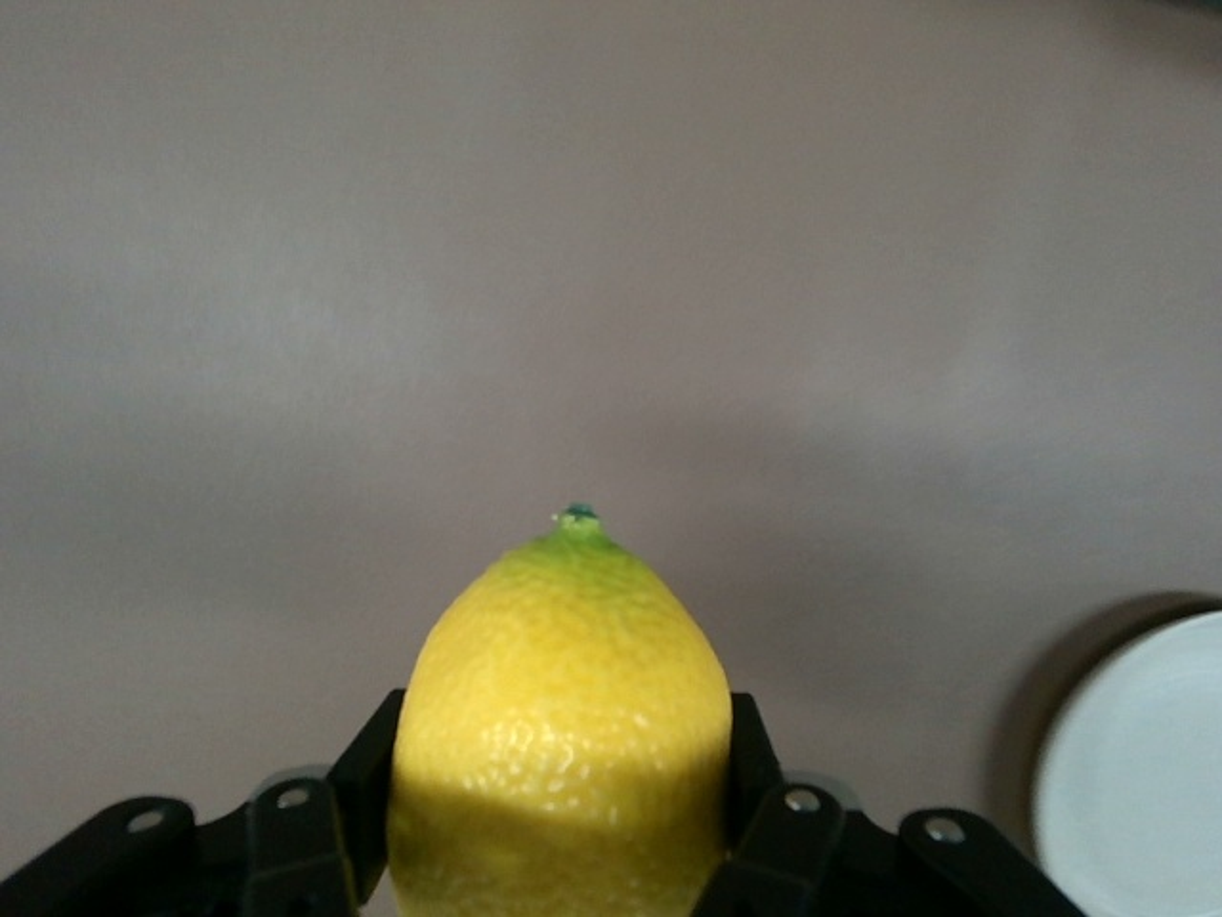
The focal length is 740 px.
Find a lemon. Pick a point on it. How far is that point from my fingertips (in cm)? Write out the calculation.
Where the fingertips would meet: at (570, 746), depth ≈ 16.4 cm
Lemon: at (562, 740), depth ≈ 11.5 cm
Forward = object depth - fingertip depth = 11.5 - 16.4 = -4.9 cm
Right of the fingertips ≈ 0.2 cm
Down from the fingertips ≈ -2.0 cm
Total distance = sqrt(forward^2 + right^2 + down^2) = sqrt((-4.9)^2 + 0.2^2 + (-2.0)^2) = 5.3 cm
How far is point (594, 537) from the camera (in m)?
0.151
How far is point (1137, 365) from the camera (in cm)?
36.4
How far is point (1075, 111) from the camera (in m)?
0.350
